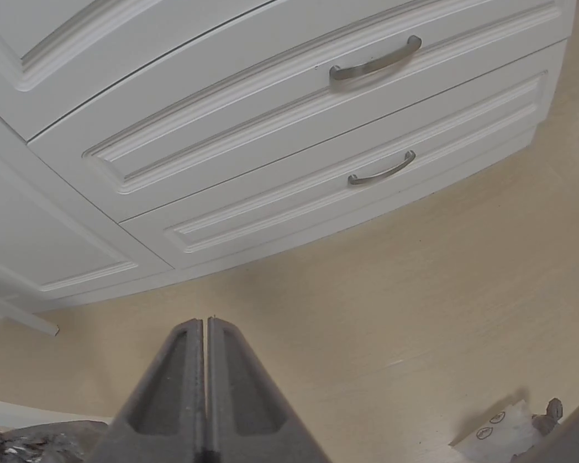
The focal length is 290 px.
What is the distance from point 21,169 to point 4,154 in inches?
1.22

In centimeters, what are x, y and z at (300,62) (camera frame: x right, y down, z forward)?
(1.9, -16.6, 26.0)

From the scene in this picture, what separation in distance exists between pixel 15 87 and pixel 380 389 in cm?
62.9

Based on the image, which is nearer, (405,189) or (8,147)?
(8,147)

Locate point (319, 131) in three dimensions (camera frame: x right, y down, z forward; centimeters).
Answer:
(4.0, -11.9, 34.2)

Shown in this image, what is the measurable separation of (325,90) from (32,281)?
2.270 feet

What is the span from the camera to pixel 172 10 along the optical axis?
0.179 m

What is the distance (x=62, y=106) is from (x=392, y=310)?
560mm

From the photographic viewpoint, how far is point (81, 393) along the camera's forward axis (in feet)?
1.672

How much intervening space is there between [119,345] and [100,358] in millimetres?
64

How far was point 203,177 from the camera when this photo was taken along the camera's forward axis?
13.88 inches

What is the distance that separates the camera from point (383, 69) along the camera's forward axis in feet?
0.974

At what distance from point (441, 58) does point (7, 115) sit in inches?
20.19

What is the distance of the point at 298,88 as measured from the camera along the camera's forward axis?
0.927ft

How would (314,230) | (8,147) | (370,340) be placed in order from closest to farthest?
(8,147)
(370,340)
(314,230)

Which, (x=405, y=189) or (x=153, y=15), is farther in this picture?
(x=405, y=189)

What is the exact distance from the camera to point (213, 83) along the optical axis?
247 millimetres

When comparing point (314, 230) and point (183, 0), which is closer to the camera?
point (183, 0)

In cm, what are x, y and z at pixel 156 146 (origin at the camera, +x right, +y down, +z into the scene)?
(-14.9, -9.6, 28.9)

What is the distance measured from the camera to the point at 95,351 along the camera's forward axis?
56.1 cm

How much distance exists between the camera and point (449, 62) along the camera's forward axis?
0.310 meters

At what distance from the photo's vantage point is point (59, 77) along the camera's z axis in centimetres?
18.4

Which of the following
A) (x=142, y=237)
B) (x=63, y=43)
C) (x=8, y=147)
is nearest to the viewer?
(x=63, y=43)
